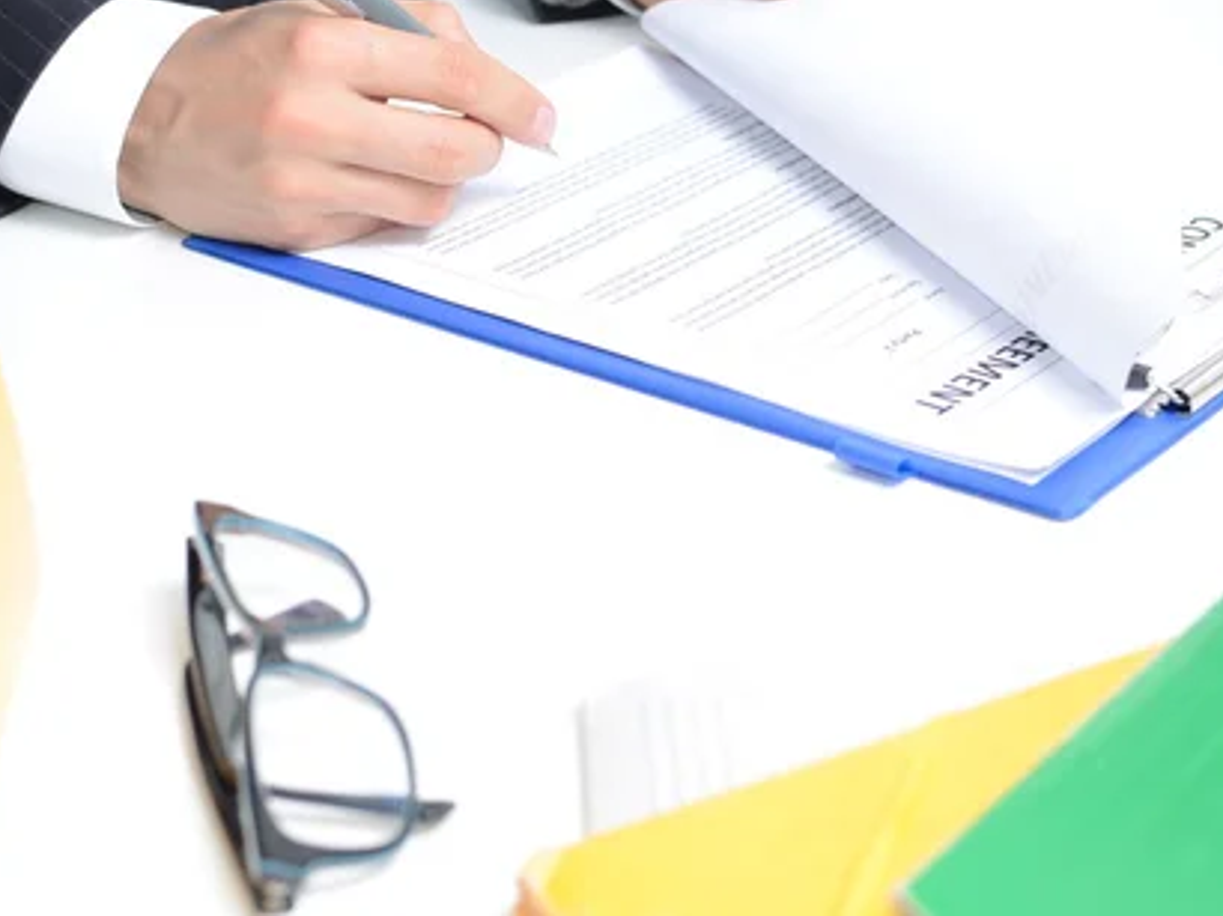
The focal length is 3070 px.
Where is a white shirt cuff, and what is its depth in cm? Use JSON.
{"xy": [90, 105], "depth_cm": 86.2}
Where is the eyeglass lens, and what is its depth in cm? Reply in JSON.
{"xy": [329, 762], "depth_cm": 63.4}
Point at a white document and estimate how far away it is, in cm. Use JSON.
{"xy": [780, 273], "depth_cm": 82.2}
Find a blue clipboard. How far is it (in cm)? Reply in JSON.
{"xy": [803, 428], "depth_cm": 75.2}
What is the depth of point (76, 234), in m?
0.874
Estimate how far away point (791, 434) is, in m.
0.754
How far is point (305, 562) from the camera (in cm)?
69.4
